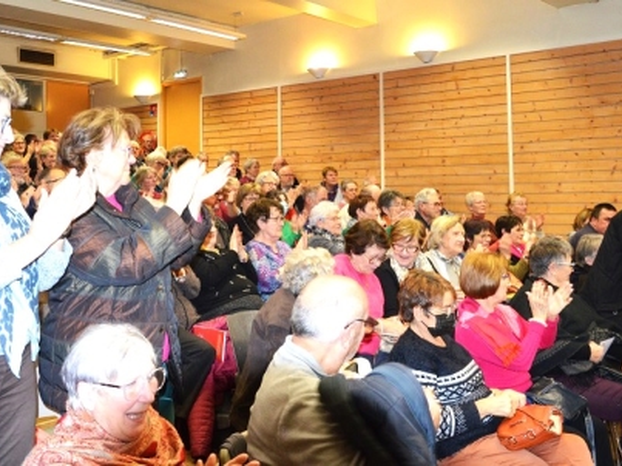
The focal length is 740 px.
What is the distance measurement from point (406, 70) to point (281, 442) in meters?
7.72

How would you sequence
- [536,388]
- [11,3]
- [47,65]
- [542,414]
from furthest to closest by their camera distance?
[47,65], [11,3], [536,388], [542,414]

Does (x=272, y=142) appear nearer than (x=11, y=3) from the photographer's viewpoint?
No

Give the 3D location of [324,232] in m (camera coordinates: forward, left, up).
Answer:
(4.96, -0.09, 0.01)

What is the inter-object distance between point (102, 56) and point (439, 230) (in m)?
9.21

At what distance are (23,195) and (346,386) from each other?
386 centimetres

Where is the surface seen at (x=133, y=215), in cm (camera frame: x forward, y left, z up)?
(215, 52, 5)

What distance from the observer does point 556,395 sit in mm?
2962

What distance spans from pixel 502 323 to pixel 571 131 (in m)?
5.31

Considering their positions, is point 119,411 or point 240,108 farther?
point 240,108

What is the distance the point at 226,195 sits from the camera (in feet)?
20.1

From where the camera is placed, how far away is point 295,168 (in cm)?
996

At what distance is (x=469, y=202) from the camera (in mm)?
7149

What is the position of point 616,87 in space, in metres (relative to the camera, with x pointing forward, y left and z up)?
(7.52, -3.00, 1.43)

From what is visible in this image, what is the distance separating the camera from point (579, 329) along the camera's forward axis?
141 inches

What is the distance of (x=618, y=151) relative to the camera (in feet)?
24.7

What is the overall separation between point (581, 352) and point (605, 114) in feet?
16.0

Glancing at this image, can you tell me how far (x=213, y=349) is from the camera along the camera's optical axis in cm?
316

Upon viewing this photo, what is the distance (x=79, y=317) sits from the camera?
1.94 meters

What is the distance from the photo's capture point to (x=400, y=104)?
8.98 meters

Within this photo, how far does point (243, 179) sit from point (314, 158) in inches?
72.7

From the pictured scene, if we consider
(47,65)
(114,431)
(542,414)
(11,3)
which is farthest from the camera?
(47,65)
